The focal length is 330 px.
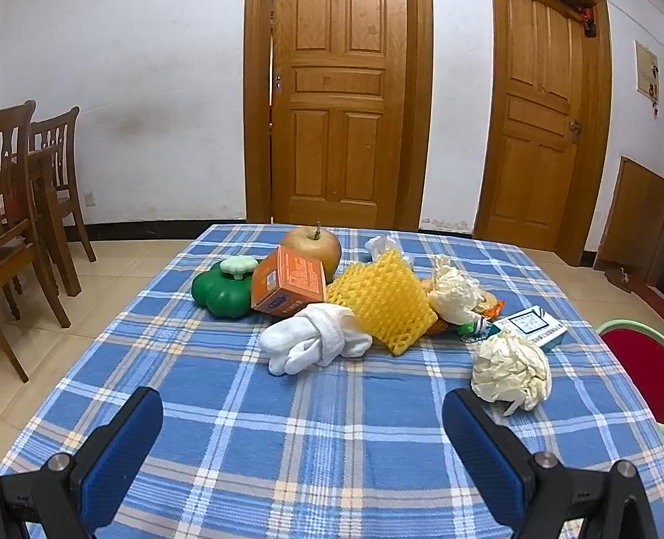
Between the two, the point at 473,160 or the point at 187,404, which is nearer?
the point at 187,404

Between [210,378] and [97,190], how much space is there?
216.1 cm

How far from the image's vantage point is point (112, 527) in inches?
4.30

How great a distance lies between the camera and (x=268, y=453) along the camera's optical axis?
178 millimetres

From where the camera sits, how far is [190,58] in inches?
55.73

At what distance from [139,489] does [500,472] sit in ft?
0.613

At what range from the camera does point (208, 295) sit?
0.987ft

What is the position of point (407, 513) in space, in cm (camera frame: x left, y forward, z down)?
(-4.6, 14.5, 13.4)

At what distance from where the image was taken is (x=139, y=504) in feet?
0.420

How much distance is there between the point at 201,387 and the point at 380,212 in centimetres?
192.1

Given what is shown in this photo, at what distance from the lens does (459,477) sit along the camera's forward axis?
0.542 ft

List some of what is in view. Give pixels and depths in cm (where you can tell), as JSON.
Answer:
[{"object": "white rolled sock", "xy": [314, 342], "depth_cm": 23.8}, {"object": "apple", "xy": [314, 250]}, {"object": "yellow foam net", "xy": [382, 304]}, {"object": "orange box", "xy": [290, 283], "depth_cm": 27.0}, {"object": "blue plaid table", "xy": [309, 456], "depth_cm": 17.8}, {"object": "crumpled white paper ball", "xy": [511, 372], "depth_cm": 20.8}]

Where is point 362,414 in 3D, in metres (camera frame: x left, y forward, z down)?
(-0.022, 0.212, 0.099)

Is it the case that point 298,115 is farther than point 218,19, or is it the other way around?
point 298,115

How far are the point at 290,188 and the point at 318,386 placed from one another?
1929 millimetres

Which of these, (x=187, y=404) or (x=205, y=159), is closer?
(x=187, y=404)

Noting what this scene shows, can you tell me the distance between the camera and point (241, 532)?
5.04 inches

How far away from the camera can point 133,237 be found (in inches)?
74.03
